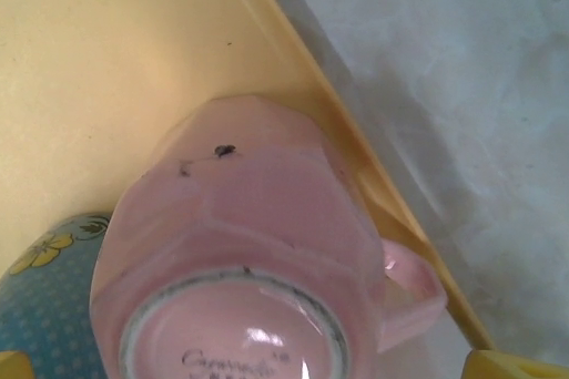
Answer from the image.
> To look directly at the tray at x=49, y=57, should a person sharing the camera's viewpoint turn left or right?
Left.
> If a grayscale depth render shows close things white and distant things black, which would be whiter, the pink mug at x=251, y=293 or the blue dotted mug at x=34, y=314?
The pink mug.
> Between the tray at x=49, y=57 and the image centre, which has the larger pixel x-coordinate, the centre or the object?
The centre.
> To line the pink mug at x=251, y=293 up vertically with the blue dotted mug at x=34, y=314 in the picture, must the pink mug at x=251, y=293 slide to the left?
Yes.
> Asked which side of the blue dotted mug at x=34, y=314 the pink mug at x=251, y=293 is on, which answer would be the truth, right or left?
Right.
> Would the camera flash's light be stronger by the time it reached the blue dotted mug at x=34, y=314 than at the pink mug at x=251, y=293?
No.
